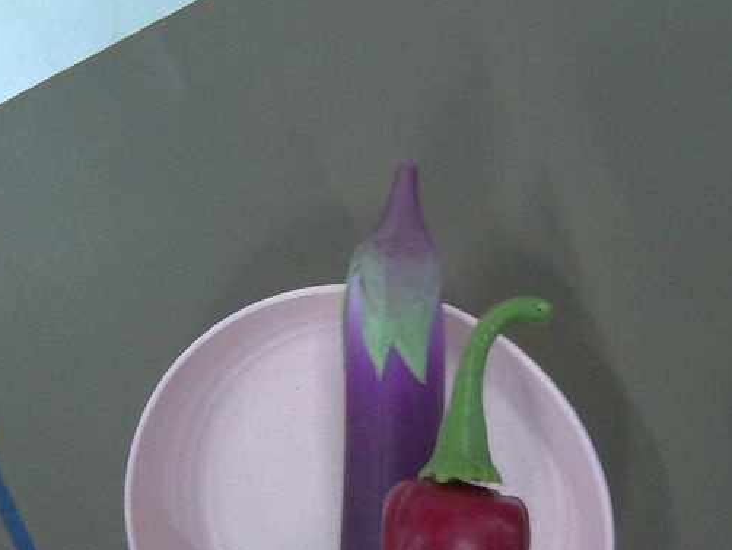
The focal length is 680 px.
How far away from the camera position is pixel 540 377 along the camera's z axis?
25.1 cm

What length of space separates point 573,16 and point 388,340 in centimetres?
14.9

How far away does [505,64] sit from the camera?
27.0 centimetres

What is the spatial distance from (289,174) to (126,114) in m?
0.078

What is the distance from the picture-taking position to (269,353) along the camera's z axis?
0.955 feet

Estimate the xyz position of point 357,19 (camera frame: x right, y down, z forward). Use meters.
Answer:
(-0.003, -0.105, 0.279)

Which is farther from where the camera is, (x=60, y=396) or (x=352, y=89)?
(x=60, y=396)

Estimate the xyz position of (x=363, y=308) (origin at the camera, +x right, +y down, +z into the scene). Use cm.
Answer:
(-0.1, 1.1, 23.1)

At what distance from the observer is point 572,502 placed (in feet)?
0.881

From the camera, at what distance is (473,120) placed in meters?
0.275

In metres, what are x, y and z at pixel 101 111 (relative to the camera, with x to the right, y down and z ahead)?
(-0.116, -0.072, 0.305)

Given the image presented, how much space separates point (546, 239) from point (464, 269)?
3.5 cm

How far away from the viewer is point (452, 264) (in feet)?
0.922

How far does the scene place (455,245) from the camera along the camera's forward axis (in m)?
0.280

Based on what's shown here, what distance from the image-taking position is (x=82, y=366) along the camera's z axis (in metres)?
0.319

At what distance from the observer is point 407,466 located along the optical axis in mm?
226

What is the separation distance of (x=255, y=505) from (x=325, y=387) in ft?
0.211

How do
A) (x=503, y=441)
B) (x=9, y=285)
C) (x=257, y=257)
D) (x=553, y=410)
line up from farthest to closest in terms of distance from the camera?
(x=9, y=285)
(x=257, y=257)
(x=503, y=441)
(x=553, y=410)

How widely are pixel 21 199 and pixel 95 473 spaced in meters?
0.131

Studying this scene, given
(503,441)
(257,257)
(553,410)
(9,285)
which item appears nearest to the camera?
(553,410)

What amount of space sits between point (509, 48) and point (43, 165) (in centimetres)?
21.2

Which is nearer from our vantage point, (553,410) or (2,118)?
(553,410)

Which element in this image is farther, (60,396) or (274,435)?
(60,396)
